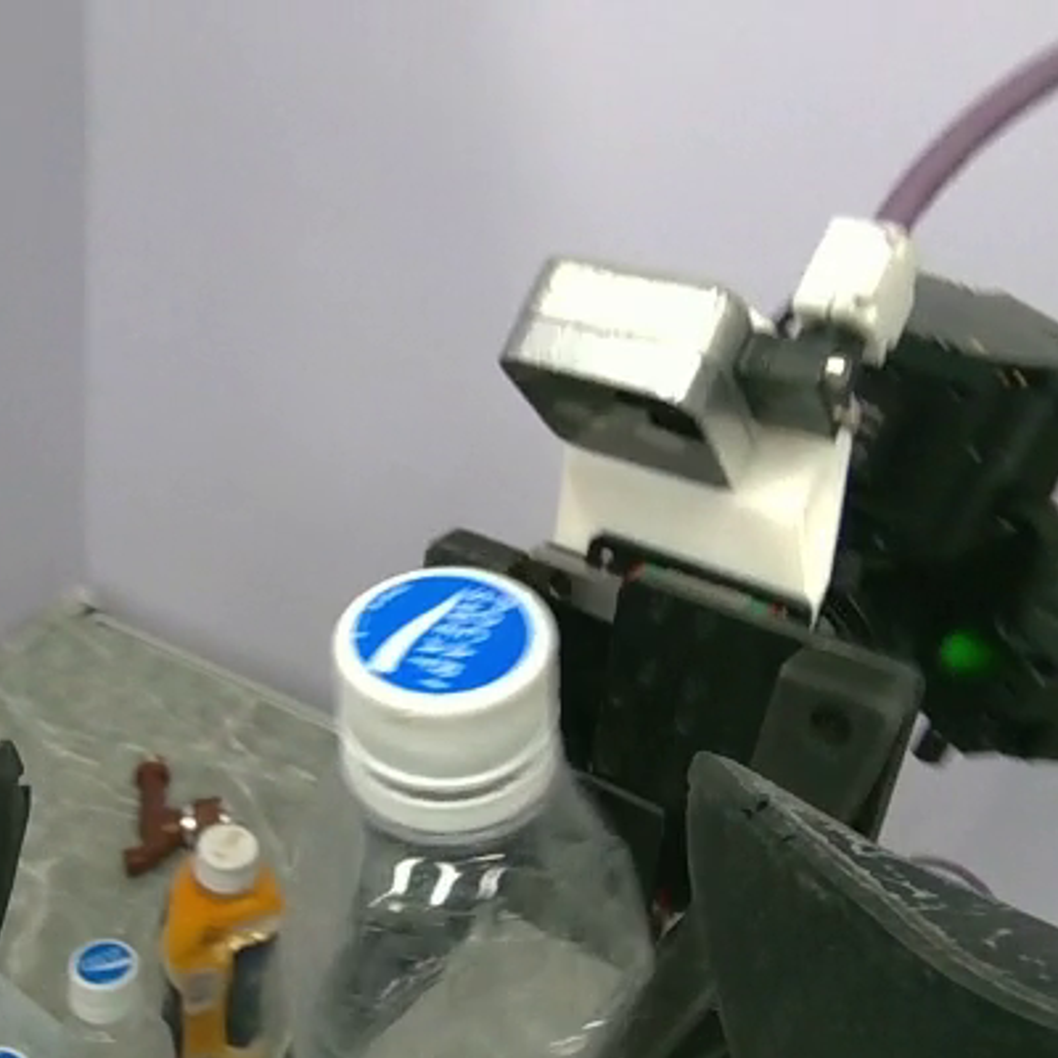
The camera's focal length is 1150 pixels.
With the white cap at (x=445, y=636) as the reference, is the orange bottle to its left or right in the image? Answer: left
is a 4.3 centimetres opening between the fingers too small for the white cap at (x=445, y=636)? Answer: no
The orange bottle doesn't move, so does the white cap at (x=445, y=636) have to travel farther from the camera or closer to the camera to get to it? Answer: farther
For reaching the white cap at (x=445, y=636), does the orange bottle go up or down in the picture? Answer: up
